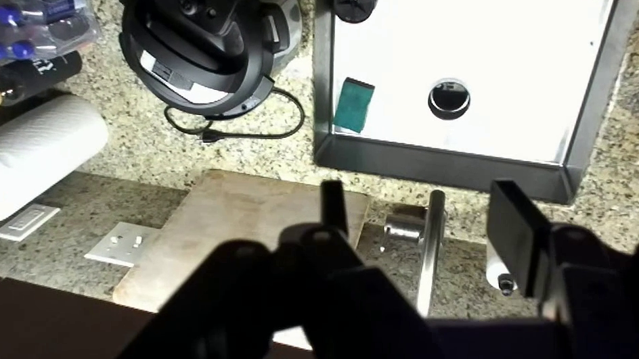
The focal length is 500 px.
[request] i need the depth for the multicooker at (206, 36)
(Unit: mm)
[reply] About 687 millimeters.
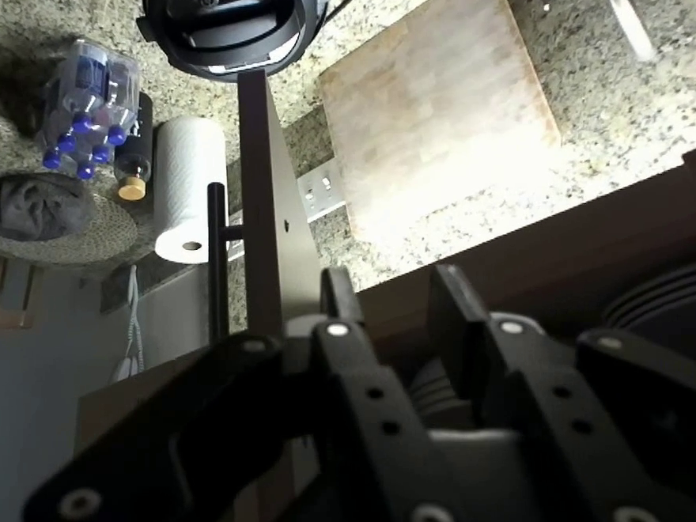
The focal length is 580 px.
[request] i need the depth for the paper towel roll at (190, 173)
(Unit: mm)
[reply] About 1168 millimeters.
